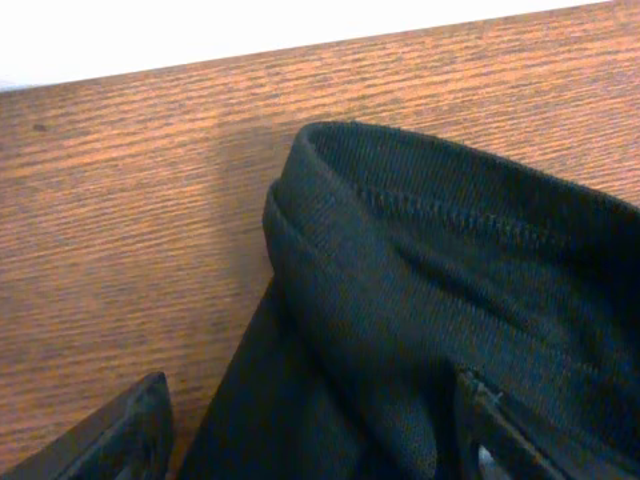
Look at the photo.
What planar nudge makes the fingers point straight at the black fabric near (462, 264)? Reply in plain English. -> Slide 1.4 inches right and 0.8 inches up.
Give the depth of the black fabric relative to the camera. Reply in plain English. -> Maybe 4.2 inches.
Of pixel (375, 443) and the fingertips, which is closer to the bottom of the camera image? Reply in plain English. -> Pixel (375, 443) is closer to the bottom edge than the fingertips.
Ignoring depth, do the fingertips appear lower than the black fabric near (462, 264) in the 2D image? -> Yes.
